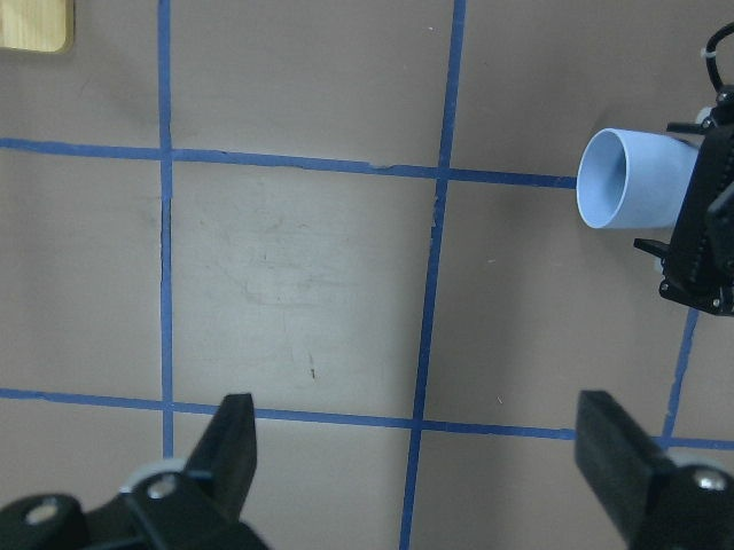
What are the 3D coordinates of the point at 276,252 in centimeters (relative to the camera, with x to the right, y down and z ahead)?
(-8.8, -1.8, 47.6)

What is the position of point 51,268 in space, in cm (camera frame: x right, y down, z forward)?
(-29.3, -0.4, 48.2)

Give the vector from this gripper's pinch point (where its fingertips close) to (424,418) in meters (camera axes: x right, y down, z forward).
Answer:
(0.035, 0.100, 0.351)

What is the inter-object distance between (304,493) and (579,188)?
38.4 centimetres

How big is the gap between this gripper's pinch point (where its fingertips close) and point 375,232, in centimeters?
32.1

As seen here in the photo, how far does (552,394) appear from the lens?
19.78 inches

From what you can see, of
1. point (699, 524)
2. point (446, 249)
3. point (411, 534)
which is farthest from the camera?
point (411, 534)

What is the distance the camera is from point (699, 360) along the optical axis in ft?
1.617

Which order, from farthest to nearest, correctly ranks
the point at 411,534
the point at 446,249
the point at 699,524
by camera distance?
the point at 411,534 > the point at 446,249 > the point at 699,524

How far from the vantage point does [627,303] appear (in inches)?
18.97

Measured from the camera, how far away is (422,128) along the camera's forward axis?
45.1cm

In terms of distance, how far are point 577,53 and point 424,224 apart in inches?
7.30

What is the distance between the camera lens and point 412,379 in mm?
501

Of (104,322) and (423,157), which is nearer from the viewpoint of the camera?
(423,157)

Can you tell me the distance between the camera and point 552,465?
519 mm

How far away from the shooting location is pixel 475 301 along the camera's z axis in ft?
1.586

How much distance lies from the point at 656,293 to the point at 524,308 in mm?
118

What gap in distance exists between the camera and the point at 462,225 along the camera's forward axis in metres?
0.468

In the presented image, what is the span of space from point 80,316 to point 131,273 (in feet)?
0.215

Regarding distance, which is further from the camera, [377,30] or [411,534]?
[411,534]

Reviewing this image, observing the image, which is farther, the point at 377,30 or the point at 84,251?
the point at 84,251

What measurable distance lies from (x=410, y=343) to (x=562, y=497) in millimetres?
221

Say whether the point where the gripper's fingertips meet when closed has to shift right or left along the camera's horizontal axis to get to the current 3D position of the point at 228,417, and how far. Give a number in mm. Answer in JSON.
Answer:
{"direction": "left", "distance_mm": 47}

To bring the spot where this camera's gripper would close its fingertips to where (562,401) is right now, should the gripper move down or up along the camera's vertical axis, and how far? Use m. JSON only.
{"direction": "down", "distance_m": 0.082}

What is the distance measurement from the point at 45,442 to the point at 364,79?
0.458 meters

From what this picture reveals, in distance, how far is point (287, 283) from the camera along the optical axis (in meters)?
0.482

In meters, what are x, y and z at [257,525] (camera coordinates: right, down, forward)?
(-0.119, 0.254, 0.538)
